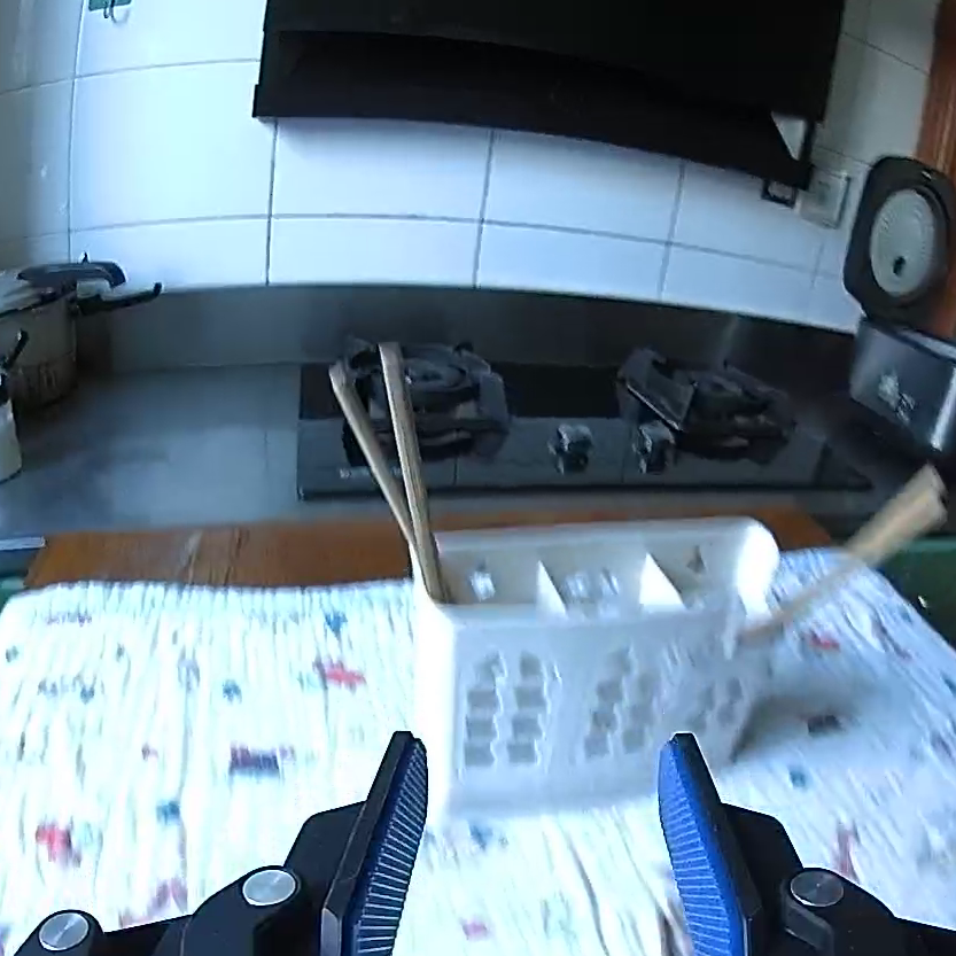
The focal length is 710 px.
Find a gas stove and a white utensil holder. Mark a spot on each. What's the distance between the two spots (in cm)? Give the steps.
Gas stove: at (500, 425), depth ~ 86.5 cm
White utensil holder: at (577, 647), depth ~ 31.2 cm
Gap in the image plane ~ 22.8 cm
Depth gap = 86.5 - 31.2 = 55.3 cm
Straight-line distance = sqrt(gap in the image plane**2 + depth gap**2) = sqrt(22.8**2 + 55.3**2) = 59.8 cm
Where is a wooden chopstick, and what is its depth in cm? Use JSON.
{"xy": [436, 585], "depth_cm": 29.7}
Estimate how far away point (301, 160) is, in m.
0.87
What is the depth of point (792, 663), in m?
0.52
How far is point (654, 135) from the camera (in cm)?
93.4
